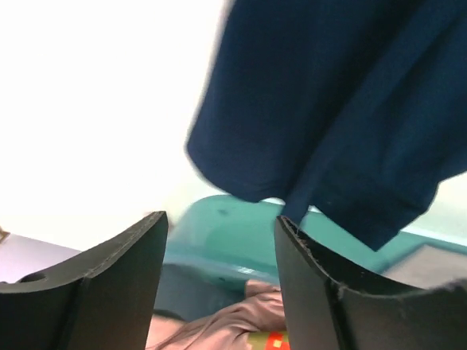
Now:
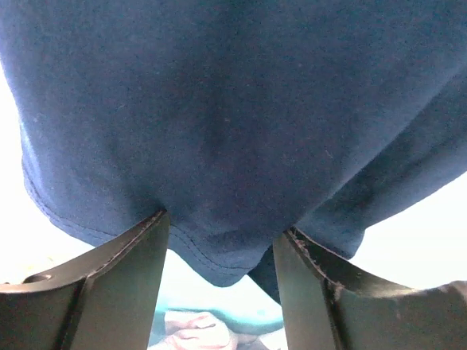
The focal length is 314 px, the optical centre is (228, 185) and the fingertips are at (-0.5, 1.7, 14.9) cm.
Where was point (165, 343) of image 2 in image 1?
[248, 302]
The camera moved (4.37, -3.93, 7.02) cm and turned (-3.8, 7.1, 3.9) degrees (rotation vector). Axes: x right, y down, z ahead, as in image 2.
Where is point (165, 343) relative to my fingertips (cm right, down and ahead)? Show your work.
Same point in image 1: (248, 302)
Lens distortion: small
Corrected for the turn = (248, 302) rotated by (3.8, -7.1, -3.9) degrees = (216, 278)
Disparity in y = 278 − 343 = -65 px
Pixels from centre = 278 − 185 = 93 px
Depth = (focal length × move down − pixels from centre × move ahead) / disparity = (314 × (-3.93) − 93 × 7.02) / (-65) = (-1234.02 − 652.86) / (-65) = -1886.88 / (-65) = 29.0 cm
Right of the camera ≈ -5.9 cm
Down from the camera ≈ 14.8 cm
Offset = (right, down, depth) − fingertips = (-5.9, 14.8, 29.0) − (-0.5, 1.7, 14.9) = (-5.4, 13.1, 14.1) cm
If I closed now, would that point be between the fingertips? no
